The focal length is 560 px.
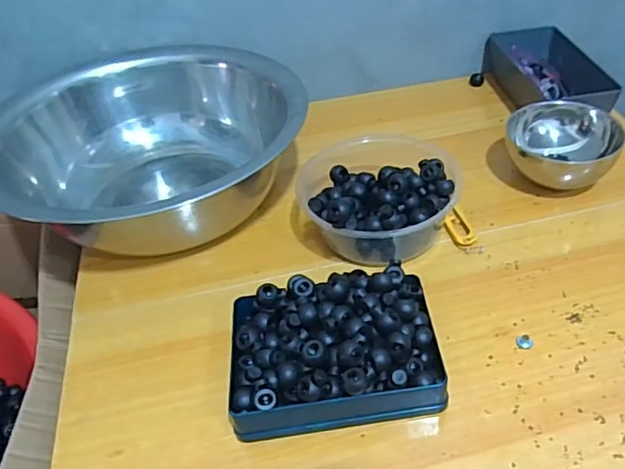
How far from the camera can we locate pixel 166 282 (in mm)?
516

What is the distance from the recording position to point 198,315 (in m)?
0.474

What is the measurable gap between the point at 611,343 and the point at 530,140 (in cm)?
23.7

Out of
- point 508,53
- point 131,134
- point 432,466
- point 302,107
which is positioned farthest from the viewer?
point 508,53

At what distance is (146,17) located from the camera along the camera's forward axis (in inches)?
24.97

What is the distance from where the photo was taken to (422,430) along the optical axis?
363 millimetres

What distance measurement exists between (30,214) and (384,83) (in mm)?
435

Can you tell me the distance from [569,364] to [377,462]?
16.1cm

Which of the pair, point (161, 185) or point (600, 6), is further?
point (600, 6)

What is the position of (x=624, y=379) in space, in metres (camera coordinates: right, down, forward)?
(0.226, 0.105, 0.370)

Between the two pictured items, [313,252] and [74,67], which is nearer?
[313,252]

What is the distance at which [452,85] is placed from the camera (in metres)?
0.723

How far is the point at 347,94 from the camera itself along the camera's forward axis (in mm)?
732

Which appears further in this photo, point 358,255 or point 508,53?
point 508,53

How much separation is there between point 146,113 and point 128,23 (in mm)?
108

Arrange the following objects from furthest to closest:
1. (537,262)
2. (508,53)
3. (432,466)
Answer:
(508,53), (537,262), (432,466)

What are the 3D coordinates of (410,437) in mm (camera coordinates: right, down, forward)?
(67, 138, 361)

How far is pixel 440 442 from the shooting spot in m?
0.356

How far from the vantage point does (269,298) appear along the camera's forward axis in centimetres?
42.1

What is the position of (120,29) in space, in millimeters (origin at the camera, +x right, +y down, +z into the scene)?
(-196, -212, 636)

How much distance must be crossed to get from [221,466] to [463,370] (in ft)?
0.597

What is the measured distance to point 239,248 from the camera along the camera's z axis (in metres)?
0.532

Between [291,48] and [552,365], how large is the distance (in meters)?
0.469
